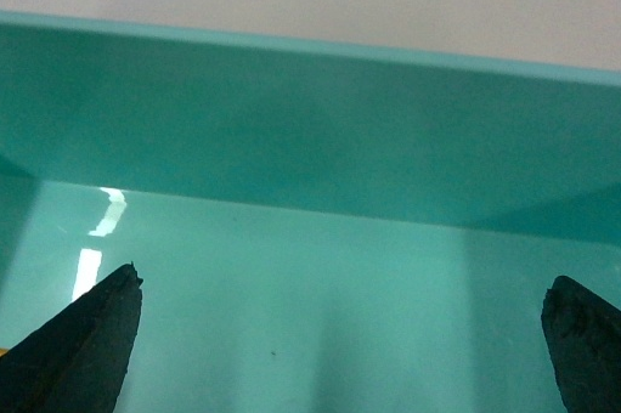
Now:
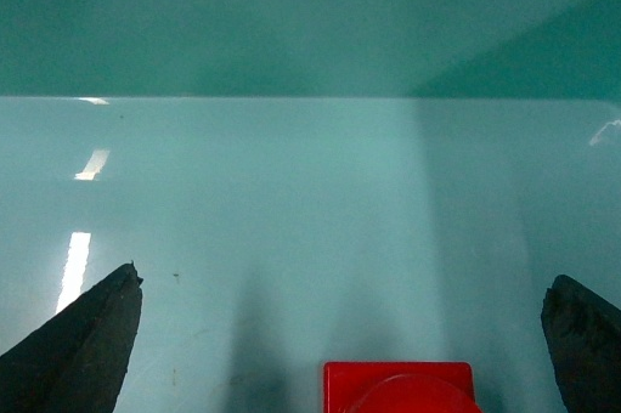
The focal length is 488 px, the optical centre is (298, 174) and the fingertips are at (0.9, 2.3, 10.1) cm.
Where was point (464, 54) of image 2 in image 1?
[507, 206]
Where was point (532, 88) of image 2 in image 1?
[561, 232]
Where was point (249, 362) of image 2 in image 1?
out of view
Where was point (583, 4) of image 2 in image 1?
[601, 190]
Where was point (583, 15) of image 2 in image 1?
[601, 196]
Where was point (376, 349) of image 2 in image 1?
out of view
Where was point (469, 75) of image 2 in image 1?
[511, 219]
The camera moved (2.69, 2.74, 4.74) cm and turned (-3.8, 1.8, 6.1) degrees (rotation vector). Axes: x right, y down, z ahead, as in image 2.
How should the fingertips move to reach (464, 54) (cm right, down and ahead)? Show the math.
In image 1: (507, 206)
Lens distortion: small
Without the rotation = (507, 206) rotated by (3.8, -1.8, -6.1) degrees = (489, 152)
Shift in y = 152 - 54 = 98 px
Pixels from centre = 152 - 174 = -22 px
Depth = (focal length * move down - pixels from centre * move ahead) / shift = (488 * 2.74 - (-22) * 4.74) / 98 = (1337.12 - (-104.28)) / 98 = 1441.4 / 98 = 14.7 cm
Right of the camera = (x - centre x) * depth / focal length = (464 - 298) * 14.7 / 488 = 5.0 cm
Down from the camera = (y - centre y) * depth / focal length = (54 - 174) * 14.7 / 488 = -3.6 cm
Offset = (right, down, depth) - fingertips = (5.0, -3.6, 14.7) - (0.9, 2.3, 10.1) = (4.1, -5.9, 4.6) cm
Between the fingers? no
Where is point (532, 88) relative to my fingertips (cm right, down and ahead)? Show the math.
In image 1: (561, 232)
Lens distortion: small
Without the rotation = (561, 232) rotated by (3.8, -1.8, -6.1) degrees = (543, 172)
Shift in y = 172 - 88 = 84 px
Pixels from centre = 172 - 174 = -2 px
Depth = (focal length * move down - pixels from centre * move ahead) / shift = (488 * 2.74 - (-2) * 4.74) / 84 = (1337.12 - (-9.48)) / 84 = 1346.6 / 84 = 16.0 cm
Right of the camera = (x - centre x) * depth / focal length = (532 - 298) * 16.0 / 488 = 7.7 cm
Down from the camera = (y - centre y) * depth / focal length = (88 - 174) * 16.0 / 488 = -2.8 cm
Offset = (right, down, depth) - fingertips = (7.7, -2.8, 16.0) - (0.9, 2.3, 10.1) = (6.8, -5.1, 5.9) cm
Between the fingers? no
